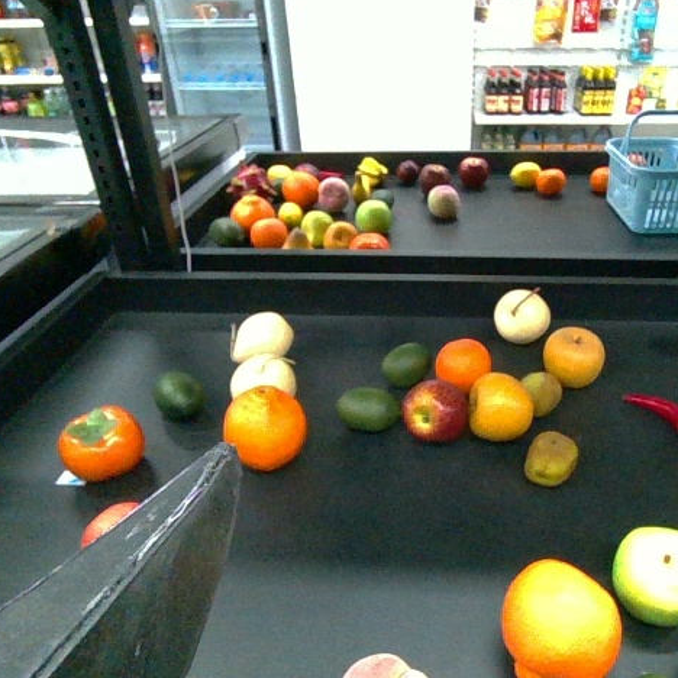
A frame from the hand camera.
Moving straight along its axis, the tool tip reaches the level of the big orange fruit at (559, 619) after 20.5 centimeters.
The left/right displacement of the big orange fruit at (559, 619) relative to the tool tip is 9.9 centimeters to the right.
